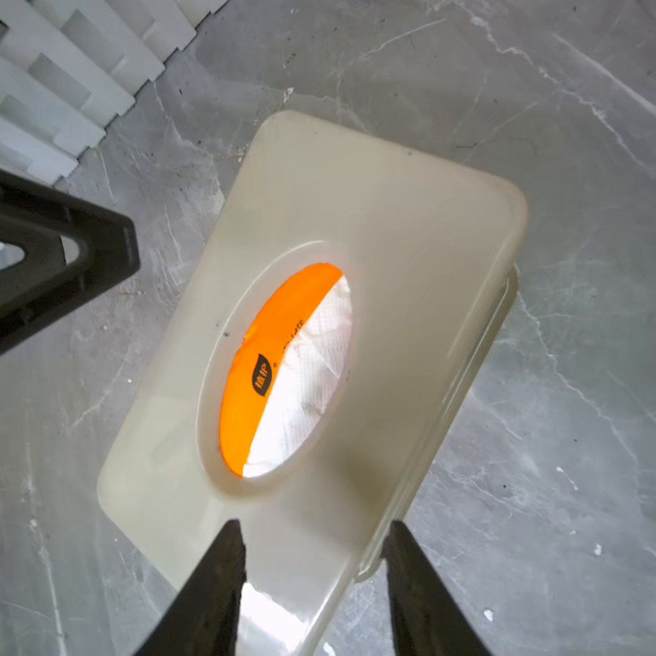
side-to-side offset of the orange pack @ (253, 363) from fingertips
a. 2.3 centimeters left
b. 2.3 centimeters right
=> a
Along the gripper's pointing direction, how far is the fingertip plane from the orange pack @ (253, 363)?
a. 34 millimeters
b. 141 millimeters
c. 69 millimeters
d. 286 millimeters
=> c
